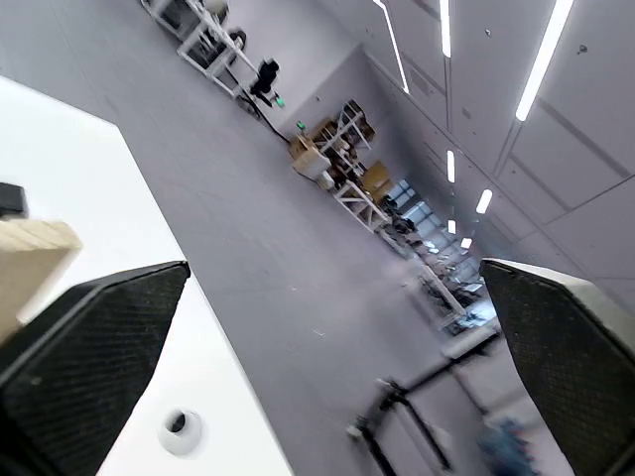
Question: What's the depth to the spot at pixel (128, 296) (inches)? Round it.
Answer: It's roughly 3 inches from the lens.

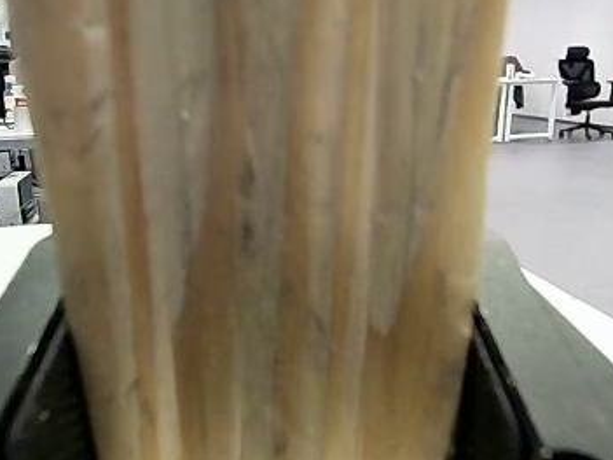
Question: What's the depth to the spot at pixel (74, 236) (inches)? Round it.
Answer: It's roughly 2 inches from the lens.

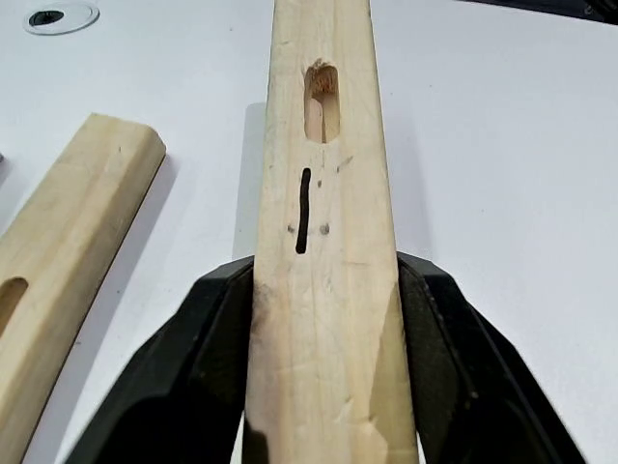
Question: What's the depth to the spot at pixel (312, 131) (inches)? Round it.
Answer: It's roughly 4 inches from the lens.

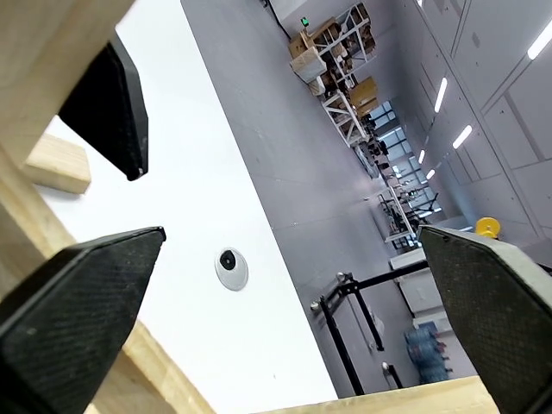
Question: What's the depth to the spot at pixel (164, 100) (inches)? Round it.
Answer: It's roughly 14 inches from the lens.

